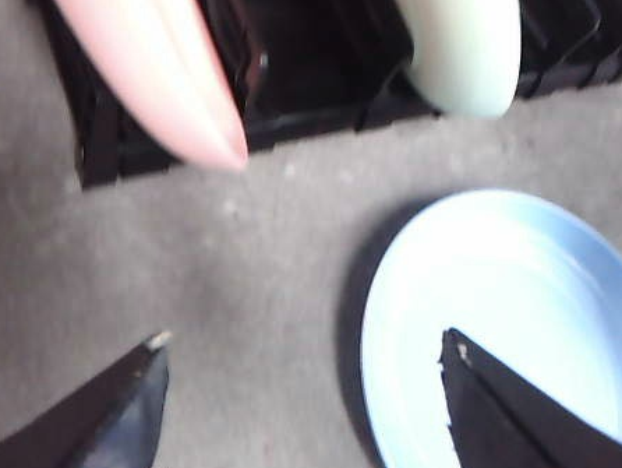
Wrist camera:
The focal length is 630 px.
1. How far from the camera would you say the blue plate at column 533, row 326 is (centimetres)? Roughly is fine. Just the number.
37
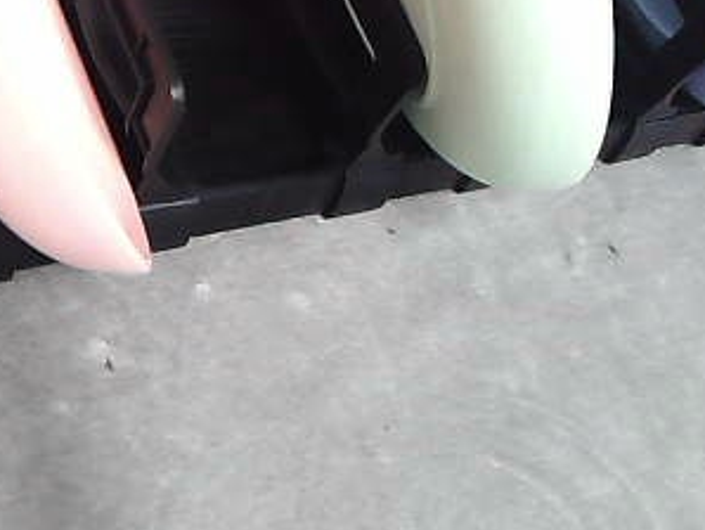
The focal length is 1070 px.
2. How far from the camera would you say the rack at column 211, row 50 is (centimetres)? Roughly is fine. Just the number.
38
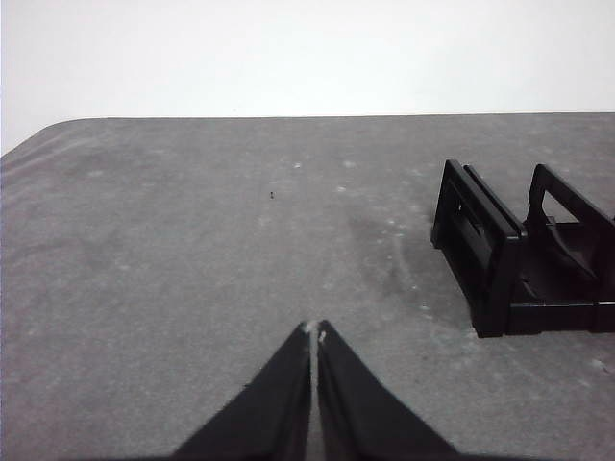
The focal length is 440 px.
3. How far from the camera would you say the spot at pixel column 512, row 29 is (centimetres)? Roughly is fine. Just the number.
68
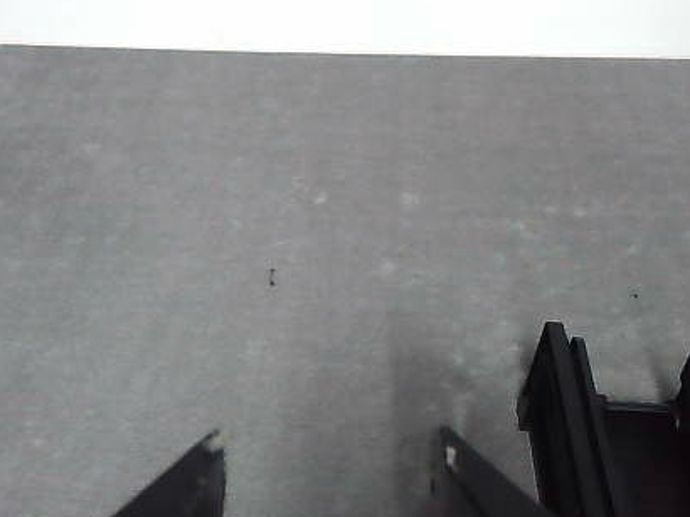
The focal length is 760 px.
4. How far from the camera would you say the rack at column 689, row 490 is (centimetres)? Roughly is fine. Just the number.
40
